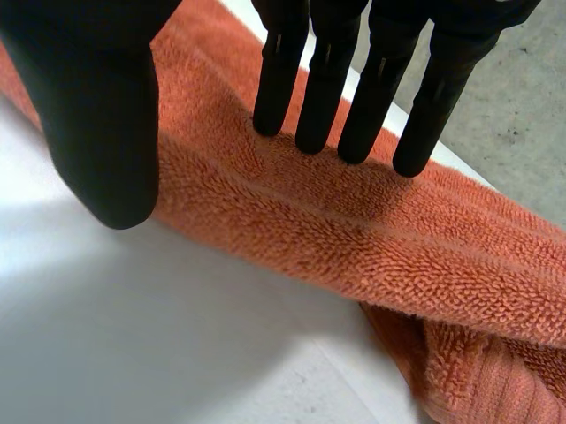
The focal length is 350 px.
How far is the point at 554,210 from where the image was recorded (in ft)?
1.688

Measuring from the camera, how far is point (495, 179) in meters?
0.551

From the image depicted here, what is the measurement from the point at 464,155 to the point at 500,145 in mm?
52

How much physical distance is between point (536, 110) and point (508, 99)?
0.132ft

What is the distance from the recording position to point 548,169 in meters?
0.509

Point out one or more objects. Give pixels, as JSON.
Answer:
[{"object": "towel", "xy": [398, 256]}]

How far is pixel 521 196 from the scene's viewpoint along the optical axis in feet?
1.756

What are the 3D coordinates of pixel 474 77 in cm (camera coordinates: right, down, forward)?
(30.7, -20.8, 54.5)

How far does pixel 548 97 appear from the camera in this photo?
1.623 ft

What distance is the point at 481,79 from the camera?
540 millimetres

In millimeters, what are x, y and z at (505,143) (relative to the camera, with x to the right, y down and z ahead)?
(350, -102, 536)

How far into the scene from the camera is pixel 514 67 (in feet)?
1.682

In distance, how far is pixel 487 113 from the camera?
1.781 ft
